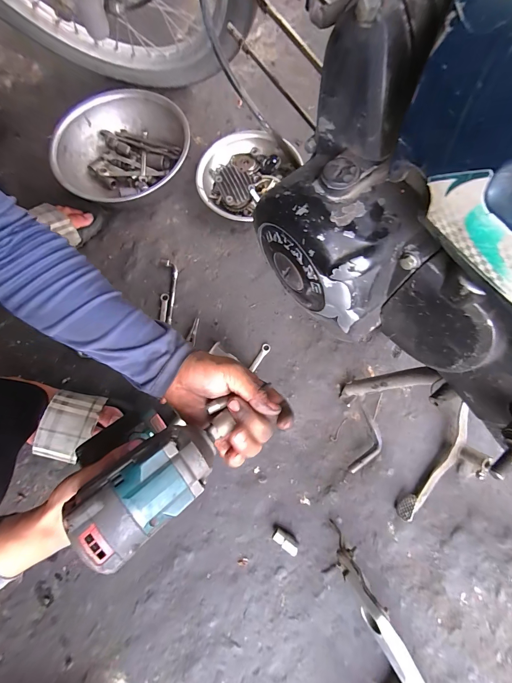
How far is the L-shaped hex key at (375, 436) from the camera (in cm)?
48.1
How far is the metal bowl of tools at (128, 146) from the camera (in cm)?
60.1
